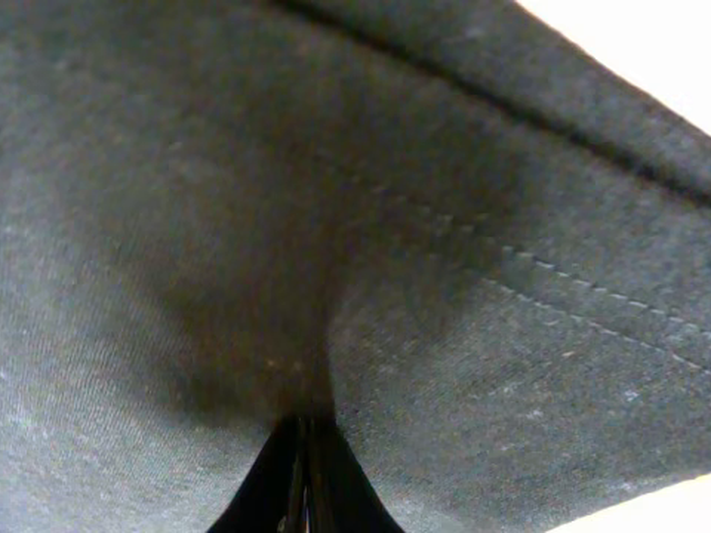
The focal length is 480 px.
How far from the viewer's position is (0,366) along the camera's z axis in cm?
8.6

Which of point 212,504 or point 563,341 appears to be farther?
point 212,504

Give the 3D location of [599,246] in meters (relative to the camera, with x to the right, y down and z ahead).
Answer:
(0.036, -0.003, 0.076)

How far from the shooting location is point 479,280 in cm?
7.9

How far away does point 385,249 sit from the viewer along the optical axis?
7.5cm

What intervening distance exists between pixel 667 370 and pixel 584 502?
3.9 cm

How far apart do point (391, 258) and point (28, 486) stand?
0.349 ft

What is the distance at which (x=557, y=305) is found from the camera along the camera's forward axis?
0.267 ft

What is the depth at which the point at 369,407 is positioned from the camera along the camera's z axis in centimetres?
9.4

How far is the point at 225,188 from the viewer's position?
2.72 inches

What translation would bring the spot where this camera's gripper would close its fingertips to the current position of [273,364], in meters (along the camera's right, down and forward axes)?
(-0.005, -0.016, -0.007)

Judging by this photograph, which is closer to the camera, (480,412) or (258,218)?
(258,218)

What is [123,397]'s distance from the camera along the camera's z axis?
9.0 cm

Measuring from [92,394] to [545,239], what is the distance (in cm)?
8.7

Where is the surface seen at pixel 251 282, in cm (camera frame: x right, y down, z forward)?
(-1.7, 0.3, 7.8)

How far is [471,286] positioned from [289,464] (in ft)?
0.129

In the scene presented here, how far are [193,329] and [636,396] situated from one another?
8.0 cm

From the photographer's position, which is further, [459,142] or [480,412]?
[480,412]

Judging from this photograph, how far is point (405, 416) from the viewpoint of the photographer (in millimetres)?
95

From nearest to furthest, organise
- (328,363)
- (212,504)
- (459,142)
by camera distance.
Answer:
(459,142) → (328,363) → (212,504)

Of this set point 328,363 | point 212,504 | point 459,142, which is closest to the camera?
point 459,142

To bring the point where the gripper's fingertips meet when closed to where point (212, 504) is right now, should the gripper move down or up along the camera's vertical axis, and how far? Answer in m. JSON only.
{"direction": "down", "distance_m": 0.022}

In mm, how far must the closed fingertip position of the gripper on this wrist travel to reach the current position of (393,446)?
18

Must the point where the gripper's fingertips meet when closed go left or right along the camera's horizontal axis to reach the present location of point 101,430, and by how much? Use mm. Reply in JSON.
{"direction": "left", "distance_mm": 43}

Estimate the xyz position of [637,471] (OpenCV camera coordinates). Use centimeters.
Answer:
(5.6, 4.1, 10.1)

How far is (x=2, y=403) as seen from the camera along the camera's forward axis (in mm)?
92

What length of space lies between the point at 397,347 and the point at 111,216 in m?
0.052
